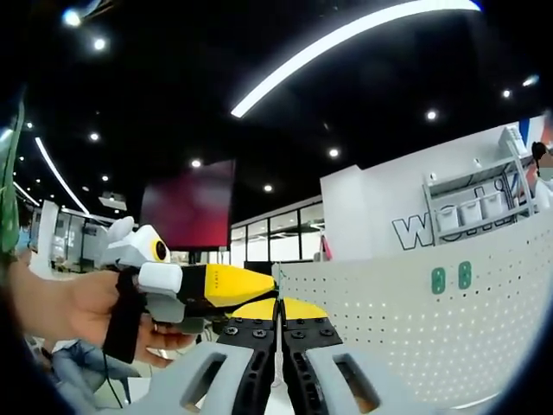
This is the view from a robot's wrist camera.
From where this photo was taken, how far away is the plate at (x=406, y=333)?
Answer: 0.208 meters
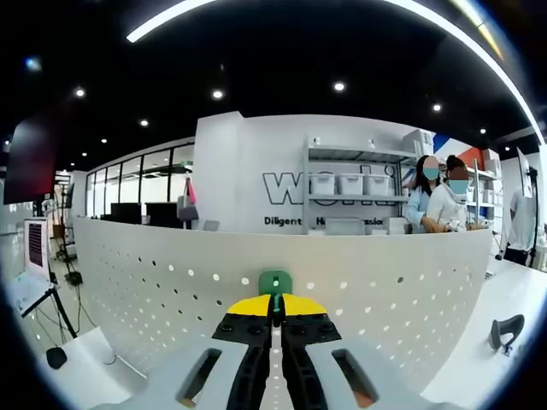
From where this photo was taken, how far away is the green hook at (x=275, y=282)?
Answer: 0.125 meters
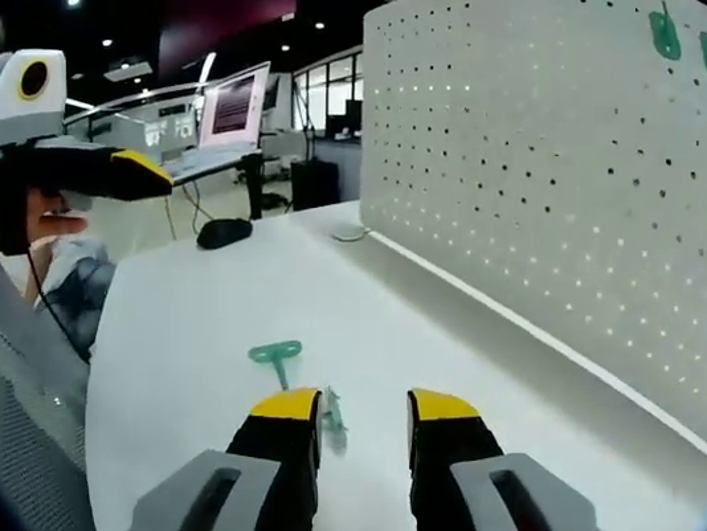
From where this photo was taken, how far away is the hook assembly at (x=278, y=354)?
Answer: 0.217 meters
